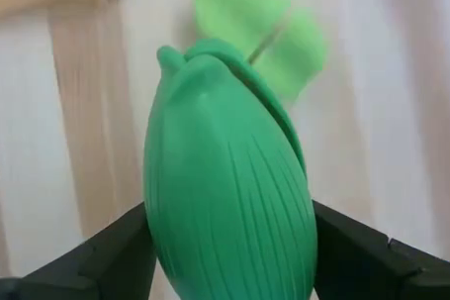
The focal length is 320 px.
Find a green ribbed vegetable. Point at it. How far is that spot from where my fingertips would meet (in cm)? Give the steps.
Where the fingertips would meet: pixel (228, 211), depth ≈ 10.9 cm
Green ribbed vegetable: pixel (225, 193), depth ≈ 7.2 cm
Forward = object depth - fingertip depth = 7.2 - 10.9 = -3.7 cm
Right of the fingertips ≈ -0.4 cm
Down from the fingertips ≈ -1.0 cm
Distance = √(forward² + right² + down²) = √((-3.7)² + (-0.4)² + (-1.0)²) = 3.9 cm
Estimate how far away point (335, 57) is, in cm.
20.3
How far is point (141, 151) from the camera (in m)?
0.178
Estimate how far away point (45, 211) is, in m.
0.168
